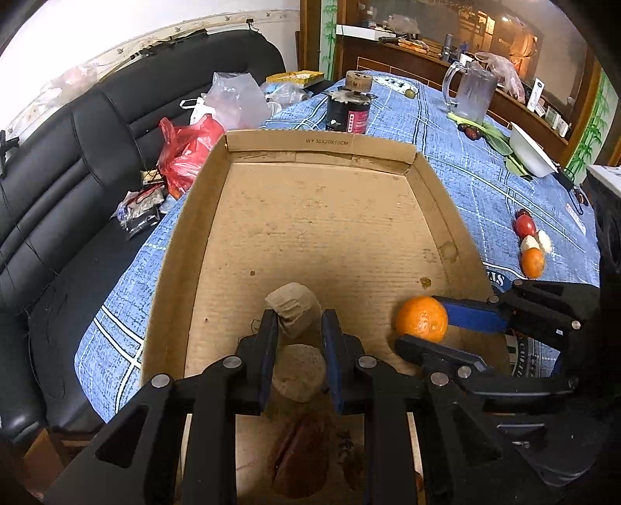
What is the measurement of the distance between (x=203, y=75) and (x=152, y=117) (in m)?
0.29

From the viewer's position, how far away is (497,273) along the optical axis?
0.17 metres

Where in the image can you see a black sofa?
(58,175)

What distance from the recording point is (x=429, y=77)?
2.286 feet

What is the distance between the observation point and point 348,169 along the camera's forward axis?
0.772 ft

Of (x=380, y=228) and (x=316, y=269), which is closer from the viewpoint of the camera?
(x=316, y=269)

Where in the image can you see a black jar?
(347, 105)

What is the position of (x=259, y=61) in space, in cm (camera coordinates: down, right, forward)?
(-95.2, -19.6, 88.5)

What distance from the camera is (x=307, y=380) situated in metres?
0.10

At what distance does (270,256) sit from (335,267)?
0.05m

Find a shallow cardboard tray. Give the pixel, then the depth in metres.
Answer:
(318, 142), 0.216 metres

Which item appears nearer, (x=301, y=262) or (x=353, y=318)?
(x=353, y=318)

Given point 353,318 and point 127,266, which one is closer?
point 353,318

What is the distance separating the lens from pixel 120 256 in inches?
22.47

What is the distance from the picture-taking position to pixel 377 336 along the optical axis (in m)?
0.14

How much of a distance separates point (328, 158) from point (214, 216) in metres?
0.13

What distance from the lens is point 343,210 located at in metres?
0.20

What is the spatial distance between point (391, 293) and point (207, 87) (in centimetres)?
105.4

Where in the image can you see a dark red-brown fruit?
[303,455]

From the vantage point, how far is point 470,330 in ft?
0.44

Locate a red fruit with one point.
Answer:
[524,225]

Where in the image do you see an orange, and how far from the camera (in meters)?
(422, 319), 0.122 meters

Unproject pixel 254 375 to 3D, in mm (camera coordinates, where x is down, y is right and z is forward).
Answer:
(42, -16, 75)
